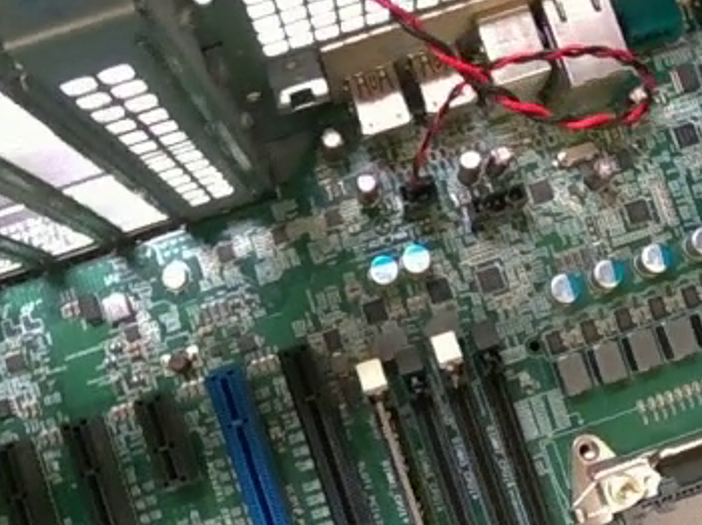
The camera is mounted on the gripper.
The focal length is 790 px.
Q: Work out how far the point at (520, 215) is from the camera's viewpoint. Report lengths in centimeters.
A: ~22.4 centimeters
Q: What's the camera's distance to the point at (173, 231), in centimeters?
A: ~23.2 centimeters
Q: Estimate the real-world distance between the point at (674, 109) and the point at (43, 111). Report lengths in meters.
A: ~0.169 meters
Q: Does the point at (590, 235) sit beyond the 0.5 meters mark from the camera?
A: no
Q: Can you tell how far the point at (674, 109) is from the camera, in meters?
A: ~0.226 meters
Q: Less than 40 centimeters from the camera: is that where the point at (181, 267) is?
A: yes
